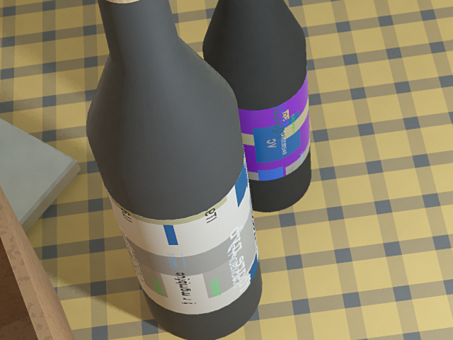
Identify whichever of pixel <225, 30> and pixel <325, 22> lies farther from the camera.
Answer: pixel <325, 22>
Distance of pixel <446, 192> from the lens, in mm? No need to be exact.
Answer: 672 millimeters
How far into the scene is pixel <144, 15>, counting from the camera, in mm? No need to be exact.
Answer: 415 millimeters
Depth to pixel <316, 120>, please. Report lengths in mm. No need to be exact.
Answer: 715 millimeters
